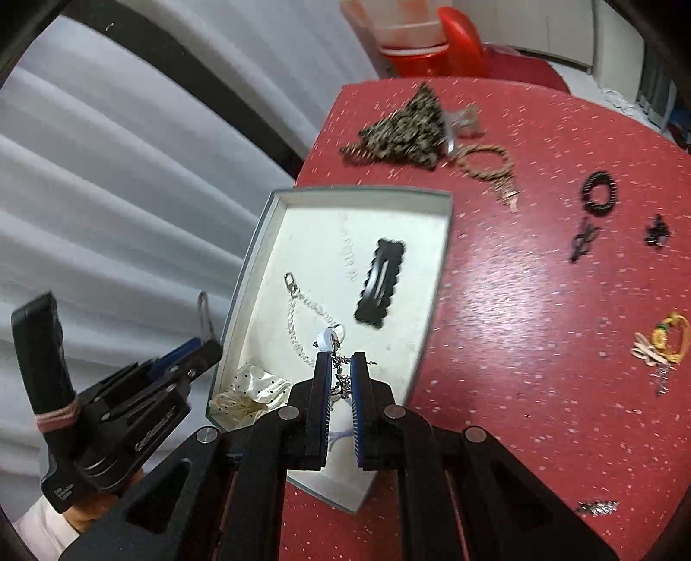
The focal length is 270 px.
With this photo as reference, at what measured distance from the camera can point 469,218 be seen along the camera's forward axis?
0.223m

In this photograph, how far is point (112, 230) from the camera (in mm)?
273

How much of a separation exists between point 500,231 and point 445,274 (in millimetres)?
68

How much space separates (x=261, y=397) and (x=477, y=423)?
0.206 meters

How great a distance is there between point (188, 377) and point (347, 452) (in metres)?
0.158

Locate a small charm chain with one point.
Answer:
(339, 371)

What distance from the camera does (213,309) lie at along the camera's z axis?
45.5 centimetres

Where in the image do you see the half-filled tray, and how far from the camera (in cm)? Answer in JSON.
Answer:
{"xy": [441, 259], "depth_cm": 22.3}

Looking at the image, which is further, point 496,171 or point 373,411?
point 496,171

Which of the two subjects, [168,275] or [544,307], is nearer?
[544,307]

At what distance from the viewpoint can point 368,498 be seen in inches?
7.92

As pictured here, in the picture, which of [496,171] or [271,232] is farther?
[271,232]

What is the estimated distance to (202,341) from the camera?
0.208 meters

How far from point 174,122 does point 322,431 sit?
1.490 ft

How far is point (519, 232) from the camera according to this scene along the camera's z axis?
0.197m

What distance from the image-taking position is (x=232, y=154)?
403 millimetres

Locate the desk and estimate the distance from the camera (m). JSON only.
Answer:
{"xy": [540, 302], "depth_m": 0.177}

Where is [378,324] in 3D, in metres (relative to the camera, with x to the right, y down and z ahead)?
(0.037, 0.026, 0.237)

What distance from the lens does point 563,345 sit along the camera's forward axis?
6.25 inches

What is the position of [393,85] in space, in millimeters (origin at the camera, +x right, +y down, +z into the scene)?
(87, -327, 313)
